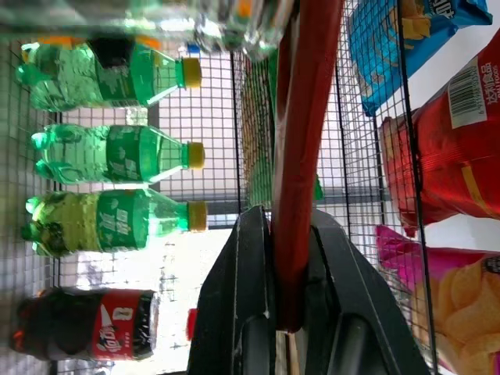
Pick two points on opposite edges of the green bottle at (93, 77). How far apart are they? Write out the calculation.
True size ≈ 16.1 cm
Endpoints: (17, 77), (200, 77)
Apparent size = 200 - 17 = 183 px
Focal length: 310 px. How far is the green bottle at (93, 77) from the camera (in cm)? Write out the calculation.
Depth = focal length * true size / apparent size = 310 * 16.1 / 183 = 27.3 cm
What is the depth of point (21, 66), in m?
0.272
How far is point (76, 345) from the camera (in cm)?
26.0
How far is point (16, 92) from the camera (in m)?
0.271
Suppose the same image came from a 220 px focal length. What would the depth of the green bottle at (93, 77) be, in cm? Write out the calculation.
Depth = focal length * true size / apparent size = 220 * 16.1 / 183 = 19.4 cm
